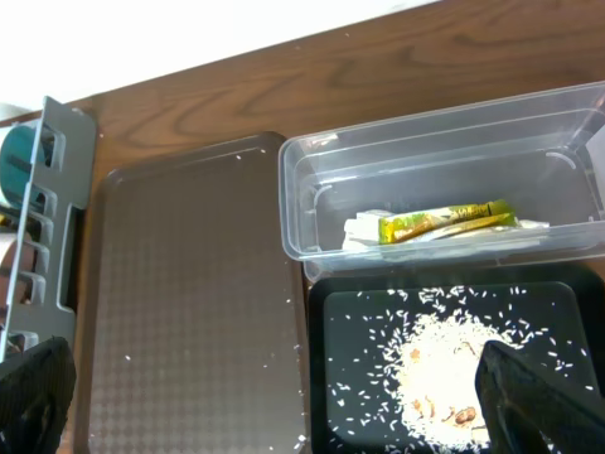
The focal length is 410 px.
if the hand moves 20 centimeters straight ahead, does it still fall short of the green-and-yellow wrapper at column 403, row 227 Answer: yep
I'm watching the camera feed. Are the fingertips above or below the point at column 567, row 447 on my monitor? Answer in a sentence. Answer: In the picture, the fingertips are above the point at column 567, row 447.
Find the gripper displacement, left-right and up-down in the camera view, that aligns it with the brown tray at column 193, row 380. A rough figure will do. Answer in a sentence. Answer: The sideways and vertical offset from the gripper's axis to the brown tray at column 193, row 380 is 9 centimeters to the left and 29 centimeters down.
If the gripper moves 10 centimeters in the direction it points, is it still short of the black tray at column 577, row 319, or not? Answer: yep
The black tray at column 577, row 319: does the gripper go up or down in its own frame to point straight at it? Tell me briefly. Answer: You'd move down.
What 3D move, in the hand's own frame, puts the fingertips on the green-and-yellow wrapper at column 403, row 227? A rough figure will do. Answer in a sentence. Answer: The gripper should go 14 centimeters to the right, 11 centimeters down and 32 centimeters forward.
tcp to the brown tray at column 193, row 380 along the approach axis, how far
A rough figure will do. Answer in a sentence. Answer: Counting only the direction the gripper points, the brown tray at column 193, row 380 is ahead of the jaw tips by 29 centimeters.
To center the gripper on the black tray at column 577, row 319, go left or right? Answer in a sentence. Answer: To grasp the black tray at column 577, row 319, the jaws have to slide right.
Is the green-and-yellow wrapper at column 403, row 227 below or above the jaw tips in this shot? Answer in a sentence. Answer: In the shot, the green-and-yellow wrapper at column 403, row 227 is above the jaw tips.
